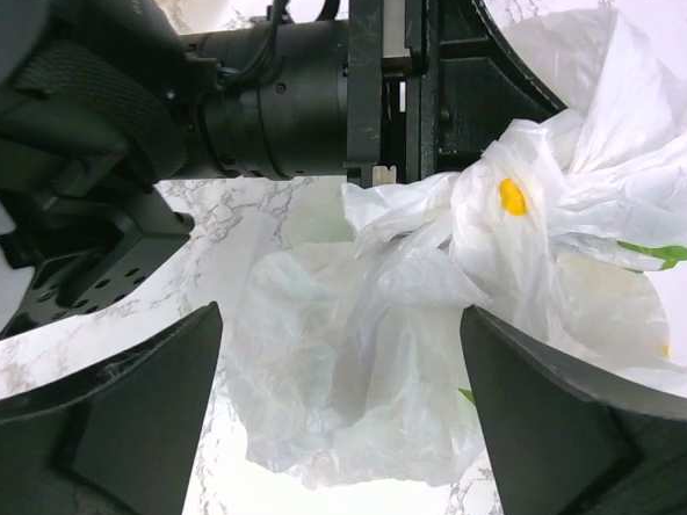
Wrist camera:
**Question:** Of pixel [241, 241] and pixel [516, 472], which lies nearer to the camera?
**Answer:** Looks like pixel [516, 472].

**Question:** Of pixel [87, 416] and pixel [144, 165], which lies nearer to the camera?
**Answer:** Pixel [87, 416].

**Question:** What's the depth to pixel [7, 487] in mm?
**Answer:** I'd estimate 58 mm.

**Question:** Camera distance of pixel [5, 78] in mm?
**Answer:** 97 mm, roughly.

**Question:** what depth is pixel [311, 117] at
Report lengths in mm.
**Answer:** Its depth is about 155 mm.

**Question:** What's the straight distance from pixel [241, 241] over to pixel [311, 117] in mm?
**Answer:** Straight line: 257 mm.

